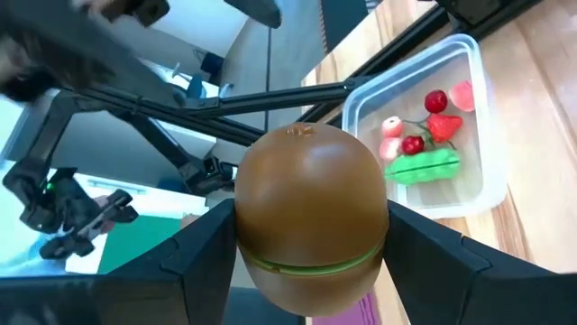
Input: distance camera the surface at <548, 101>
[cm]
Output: About 25.2cm.
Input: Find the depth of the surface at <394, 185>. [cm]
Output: About 36.8cm.
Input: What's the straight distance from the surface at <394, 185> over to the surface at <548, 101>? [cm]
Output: About 17.0cm.
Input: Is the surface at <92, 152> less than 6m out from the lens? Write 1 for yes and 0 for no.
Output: 1
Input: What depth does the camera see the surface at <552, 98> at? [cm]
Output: About 25.1cm.
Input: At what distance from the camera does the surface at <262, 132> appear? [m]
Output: About 0.514m.
